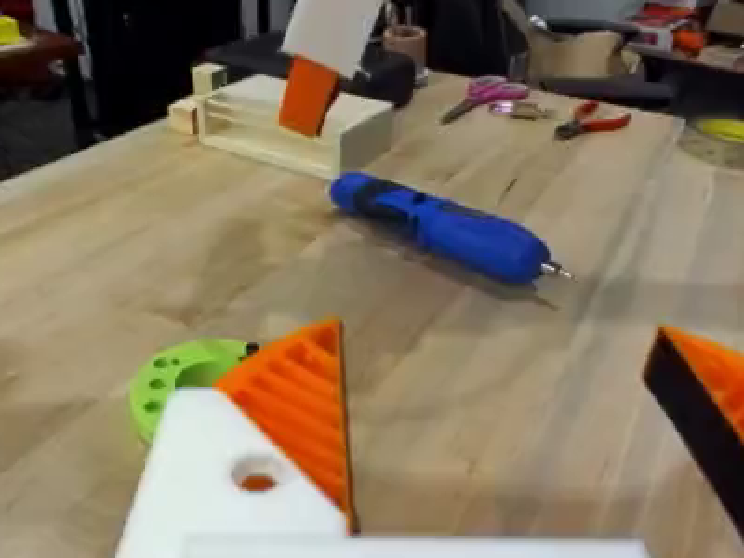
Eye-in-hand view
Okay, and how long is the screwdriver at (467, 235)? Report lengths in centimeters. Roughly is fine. approximately 22 centimeters
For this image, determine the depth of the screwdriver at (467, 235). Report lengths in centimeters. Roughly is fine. approximately 52 centimeters
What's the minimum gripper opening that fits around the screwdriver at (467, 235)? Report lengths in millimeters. approximately 41 millimeters
